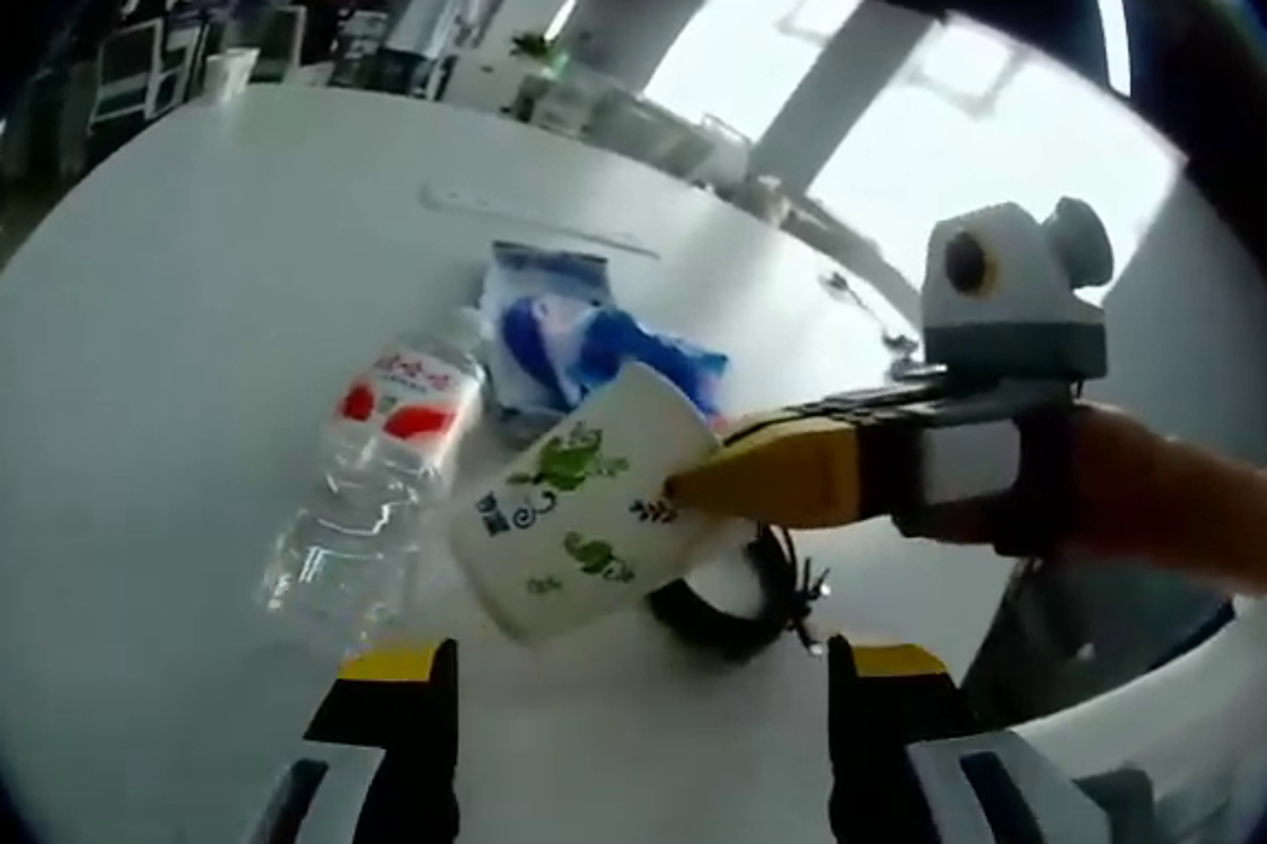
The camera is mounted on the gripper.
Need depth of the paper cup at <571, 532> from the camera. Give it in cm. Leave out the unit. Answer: 12.7
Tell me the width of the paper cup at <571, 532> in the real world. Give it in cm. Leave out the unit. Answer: 5.4
